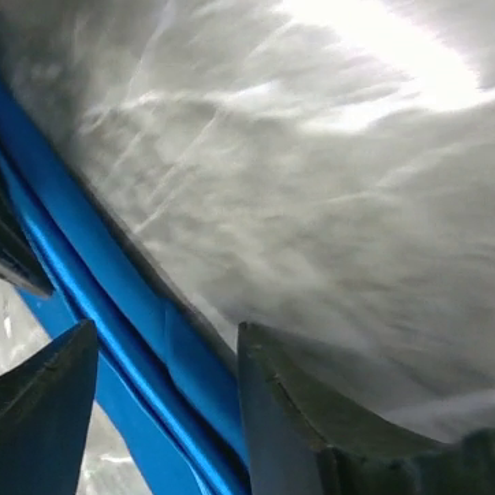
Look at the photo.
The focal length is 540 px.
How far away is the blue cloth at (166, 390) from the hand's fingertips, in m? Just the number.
0.031
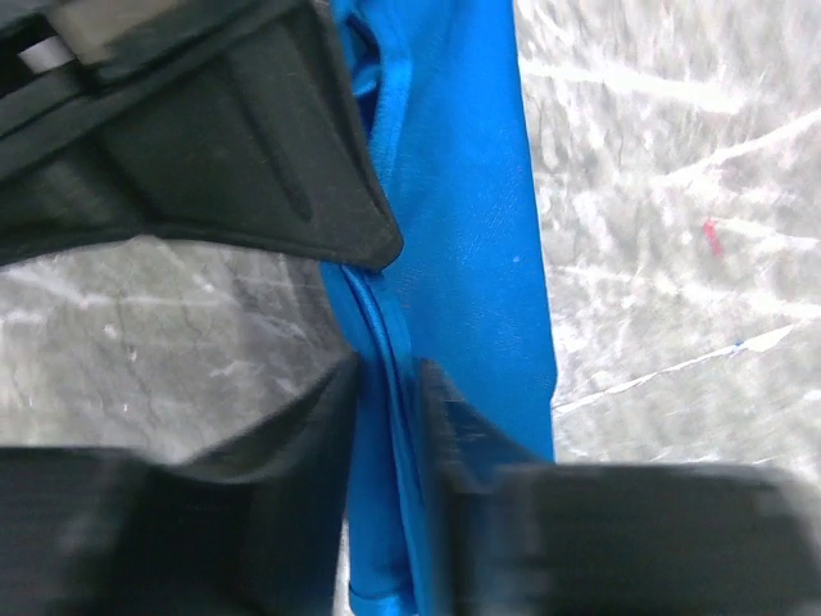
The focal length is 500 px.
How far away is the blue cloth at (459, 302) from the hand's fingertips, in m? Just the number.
0.043
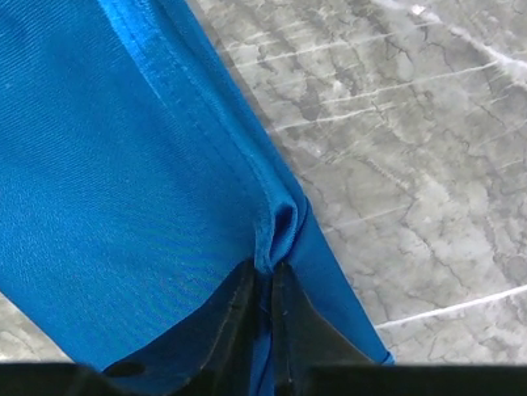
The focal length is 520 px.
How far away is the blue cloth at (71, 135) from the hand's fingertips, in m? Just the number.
0.064
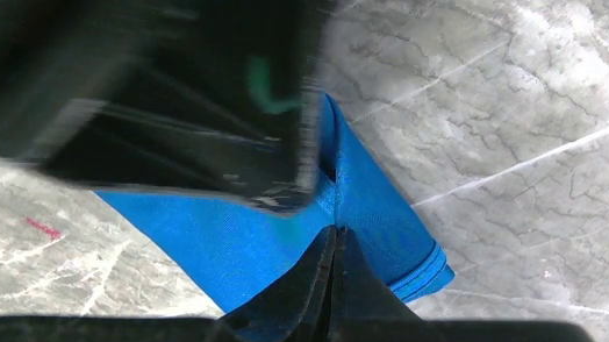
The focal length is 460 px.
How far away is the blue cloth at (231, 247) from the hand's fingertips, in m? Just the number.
0.045
